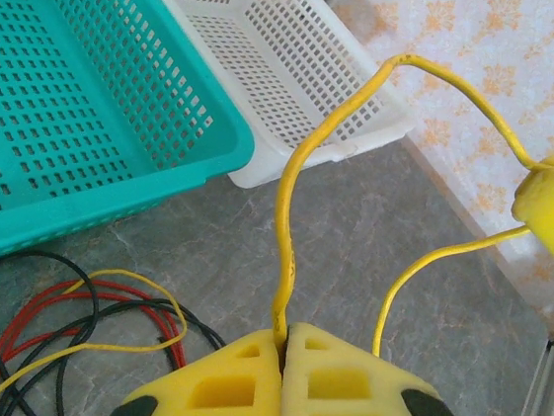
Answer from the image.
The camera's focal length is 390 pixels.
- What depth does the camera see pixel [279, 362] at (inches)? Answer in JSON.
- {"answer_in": 2.9}
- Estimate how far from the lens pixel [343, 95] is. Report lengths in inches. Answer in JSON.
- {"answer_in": 20.2}
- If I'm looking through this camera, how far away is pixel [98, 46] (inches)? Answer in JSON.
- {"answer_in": 14.2}
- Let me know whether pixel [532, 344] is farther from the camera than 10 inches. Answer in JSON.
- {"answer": true}
